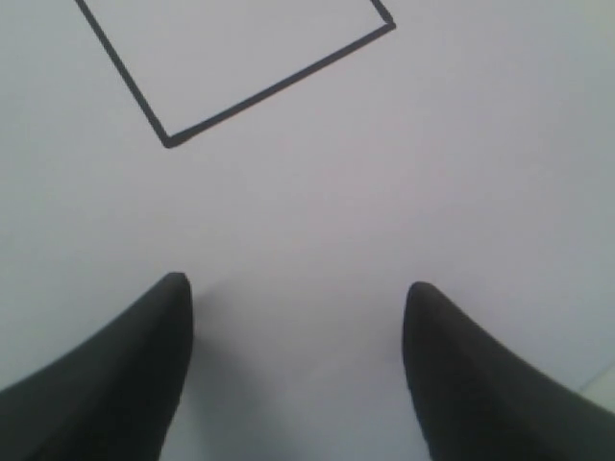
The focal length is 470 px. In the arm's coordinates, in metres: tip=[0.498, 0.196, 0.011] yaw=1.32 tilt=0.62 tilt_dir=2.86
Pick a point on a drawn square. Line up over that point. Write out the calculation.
Drawn square: at (197, 61)
Where the gripper would land: (301, 336)
Gap right in the image ≈ -0.038 m
Gap up in the image ≈ 0.090 m
Image right, in the arm's axes = (cos(yaw), sin(yaw)) = (cos(1.32), sin(1.32)) = (0.248, 0.969)
Image up, in the arm's axes = (-sin(yaw), cos(yaw)) = (-0.969, 0.248)
Move = gap right × image right + gap up × image up = -0.038 × (0.248, 0.969) + 0.090 × (-0.969, 0.248) = (-0.097, -0.015) m
Goal = tip + move = (0.498, 0.196) + (-0.097, -0.015) = (0.401, 0.181) m
Length of the move = √((-0.097)² + (-0.015)²) = 0.098 m
Lined up already (within 0.02 m)? 0.098 ≥ 0.02, so no
